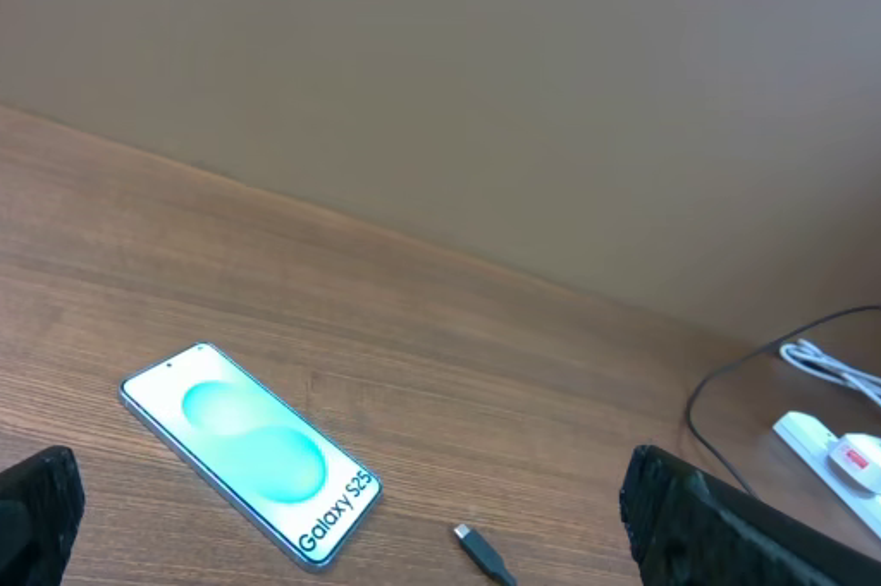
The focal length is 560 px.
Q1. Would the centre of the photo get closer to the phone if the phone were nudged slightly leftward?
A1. no

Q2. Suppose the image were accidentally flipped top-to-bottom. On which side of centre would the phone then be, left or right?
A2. left

